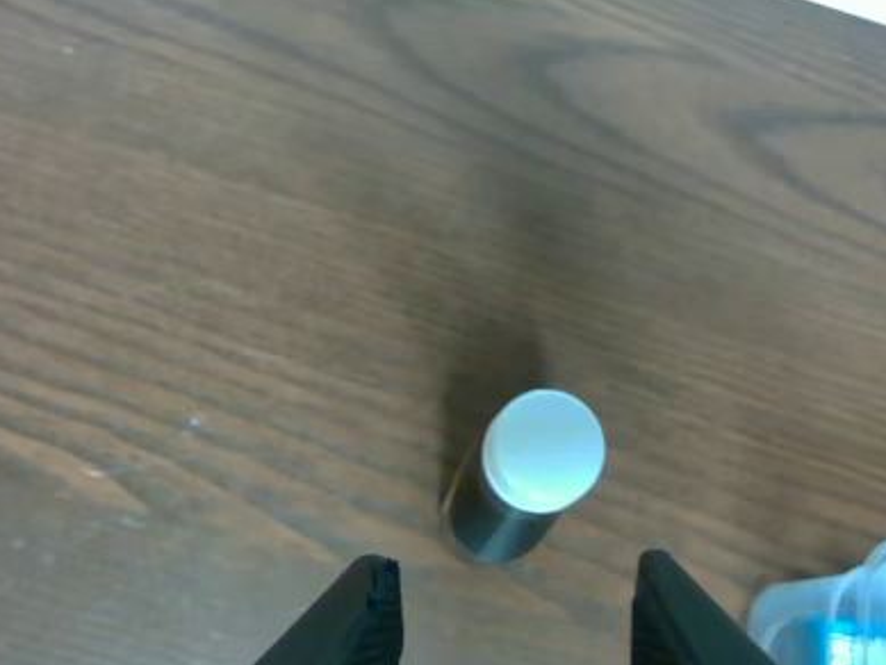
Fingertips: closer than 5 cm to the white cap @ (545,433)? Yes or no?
no

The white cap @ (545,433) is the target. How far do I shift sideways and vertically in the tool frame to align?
1.3 cm to the right and 3.4 cm down

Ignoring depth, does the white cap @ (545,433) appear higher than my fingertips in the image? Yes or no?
yes

